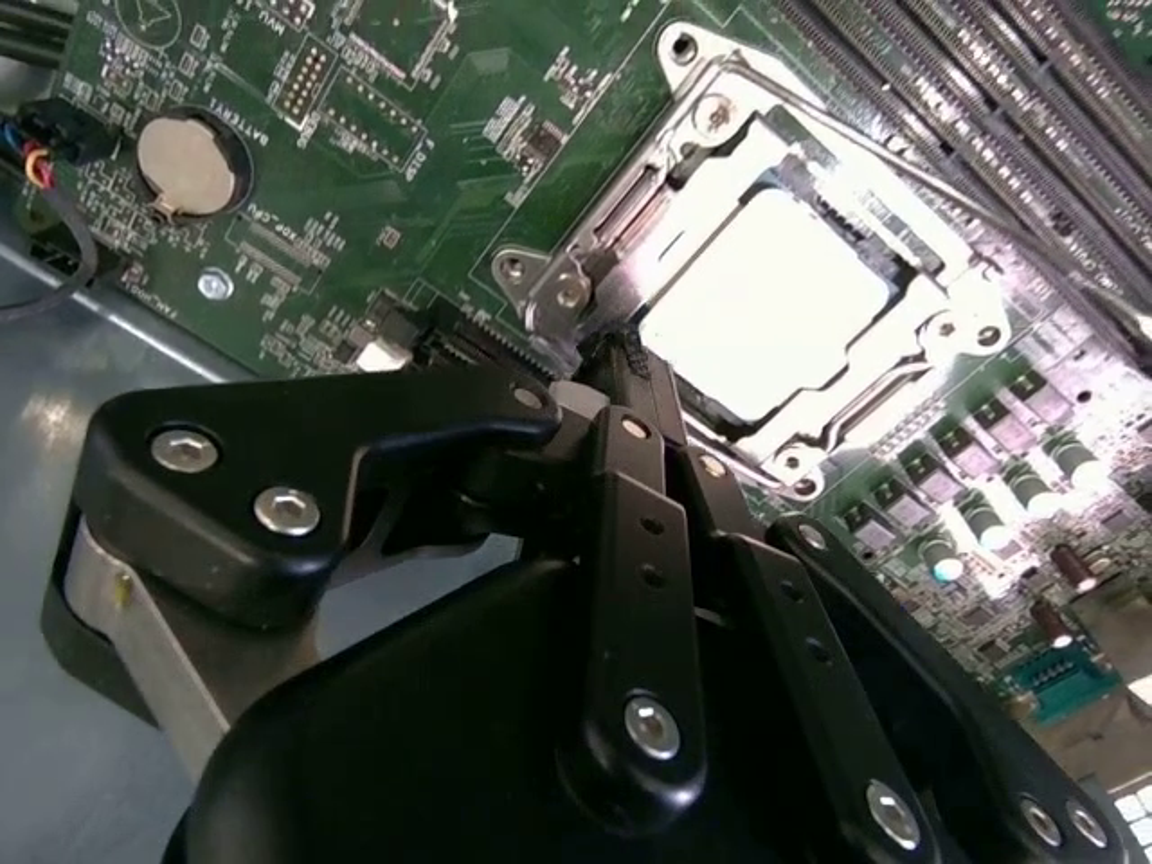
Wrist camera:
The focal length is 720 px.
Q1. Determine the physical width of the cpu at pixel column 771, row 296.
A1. approx. 0.043 m

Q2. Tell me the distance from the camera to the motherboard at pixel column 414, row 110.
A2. approx. 0.145 m

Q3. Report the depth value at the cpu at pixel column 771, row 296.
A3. approx. 0.153 m

